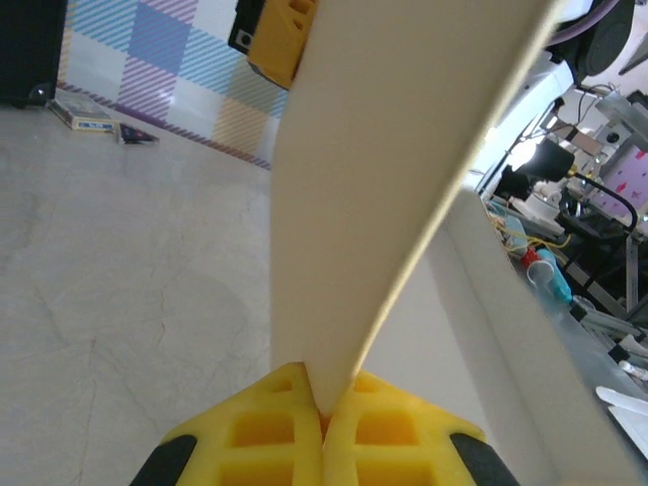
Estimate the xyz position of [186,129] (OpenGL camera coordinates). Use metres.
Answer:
(-0.253, 0.222, -0.763)

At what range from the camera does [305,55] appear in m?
0.173

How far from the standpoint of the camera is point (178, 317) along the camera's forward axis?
0.347m

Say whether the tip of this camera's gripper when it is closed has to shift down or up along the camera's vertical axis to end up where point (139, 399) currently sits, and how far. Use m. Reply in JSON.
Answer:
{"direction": "down", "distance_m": 0.071}

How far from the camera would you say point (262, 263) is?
474 mm

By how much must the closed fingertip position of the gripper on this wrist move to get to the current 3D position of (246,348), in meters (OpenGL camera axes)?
(-0.064, -0.057, -0.258)

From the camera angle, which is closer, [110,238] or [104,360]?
[104,360]

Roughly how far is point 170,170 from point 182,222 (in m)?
0.135

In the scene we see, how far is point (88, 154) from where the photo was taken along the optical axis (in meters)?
0.503

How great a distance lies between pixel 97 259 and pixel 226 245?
14.5 cm

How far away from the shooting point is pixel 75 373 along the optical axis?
265 millimetres

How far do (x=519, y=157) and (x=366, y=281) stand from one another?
48.85 inches

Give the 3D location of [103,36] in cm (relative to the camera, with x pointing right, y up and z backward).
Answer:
(-36.6, 35.4, -67.1)

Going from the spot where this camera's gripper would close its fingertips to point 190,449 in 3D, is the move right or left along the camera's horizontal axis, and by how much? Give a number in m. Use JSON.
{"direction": "left", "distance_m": 0.020}

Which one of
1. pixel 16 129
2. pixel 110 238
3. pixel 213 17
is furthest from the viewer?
pixel 213 17

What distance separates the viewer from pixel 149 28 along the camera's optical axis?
673 millimetres

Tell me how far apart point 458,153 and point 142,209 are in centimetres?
46.1

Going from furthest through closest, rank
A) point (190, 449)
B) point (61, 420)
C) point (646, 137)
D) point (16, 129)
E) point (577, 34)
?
1. point (646, 137)
2. point (16, 129)
3. point (577, 34)
4. point (61, 420)
5. point (190, 449)

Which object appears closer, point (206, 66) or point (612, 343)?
point (206, 66)

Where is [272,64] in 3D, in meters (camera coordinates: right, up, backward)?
(-0.021, 0.085, -0.186)

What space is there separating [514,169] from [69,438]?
4.079 ft

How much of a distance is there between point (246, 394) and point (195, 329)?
0.934ft

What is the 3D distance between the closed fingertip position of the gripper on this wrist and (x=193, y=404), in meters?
0.227

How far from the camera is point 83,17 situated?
65.5 cm

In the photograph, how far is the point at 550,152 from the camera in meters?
1.075

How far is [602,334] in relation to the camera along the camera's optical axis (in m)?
0.785

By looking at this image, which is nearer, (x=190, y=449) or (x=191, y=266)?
(x=190, y=449)
